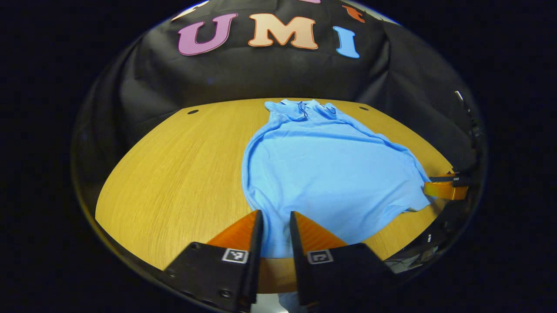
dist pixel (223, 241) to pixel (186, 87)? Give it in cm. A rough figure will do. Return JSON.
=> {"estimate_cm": 75}
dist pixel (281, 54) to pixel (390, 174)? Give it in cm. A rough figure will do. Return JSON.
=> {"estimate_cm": 67}
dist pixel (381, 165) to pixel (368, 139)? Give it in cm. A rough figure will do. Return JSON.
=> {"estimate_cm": 10}
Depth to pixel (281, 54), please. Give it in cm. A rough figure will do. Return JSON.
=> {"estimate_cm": 47}
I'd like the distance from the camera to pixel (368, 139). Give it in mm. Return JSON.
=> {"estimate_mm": 280}
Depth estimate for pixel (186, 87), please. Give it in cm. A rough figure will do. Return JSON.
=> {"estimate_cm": 49}
